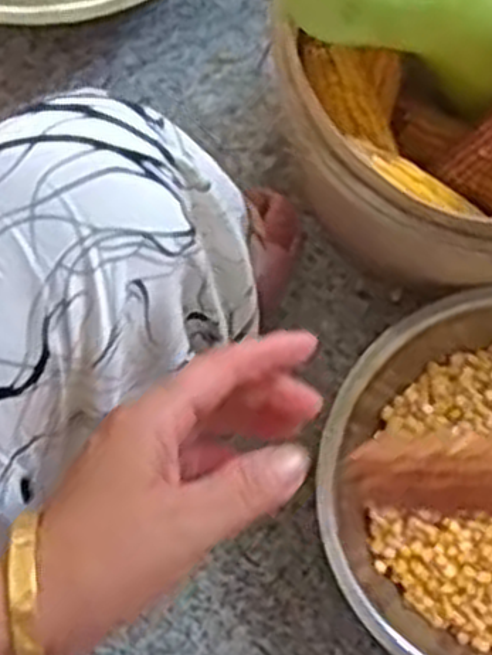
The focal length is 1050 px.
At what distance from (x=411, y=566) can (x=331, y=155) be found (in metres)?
0.33

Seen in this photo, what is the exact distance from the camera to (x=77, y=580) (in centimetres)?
34.0

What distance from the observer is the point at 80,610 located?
34.1cm

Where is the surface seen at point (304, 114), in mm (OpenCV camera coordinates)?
(33, -120, 593)

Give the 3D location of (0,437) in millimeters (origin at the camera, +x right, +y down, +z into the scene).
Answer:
(-89, 40, 384)

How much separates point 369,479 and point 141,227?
0.15 meters

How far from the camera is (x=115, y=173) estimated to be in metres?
0.38

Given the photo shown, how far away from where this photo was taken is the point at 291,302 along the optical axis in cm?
82.5

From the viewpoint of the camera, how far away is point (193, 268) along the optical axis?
43.1 centimetres

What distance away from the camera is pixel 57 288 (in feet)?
1.22

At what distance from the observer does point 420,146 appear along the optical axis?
0.79 meters

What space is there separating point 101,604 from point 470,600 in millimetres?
468

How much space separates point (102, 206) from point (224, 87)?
50.5cm

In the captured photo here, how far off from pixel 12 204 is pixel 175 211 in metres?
0.06

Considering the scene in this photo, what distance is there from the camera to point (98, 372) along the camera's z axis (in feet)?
1.28

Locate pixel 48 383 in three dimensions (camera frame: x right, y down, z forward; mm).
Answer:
(-72, 20, 385)

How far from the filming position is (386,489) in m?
0.44
